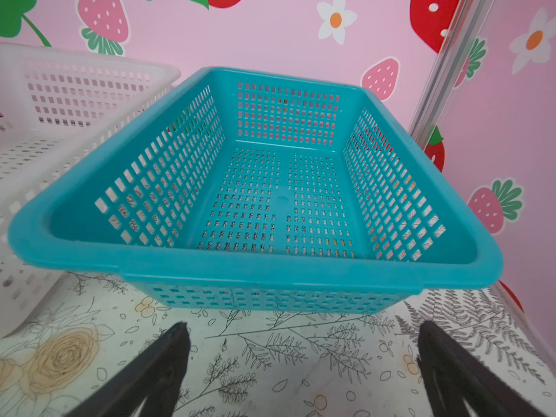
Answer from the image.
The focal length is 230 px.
### what sideways move puts the gripper in line with the blue basket @ <264, 196>?
0.048 meters to the left

### How much approach distance remains between the fingertips and the blue basket @ <264, 196>?
0.218 meters

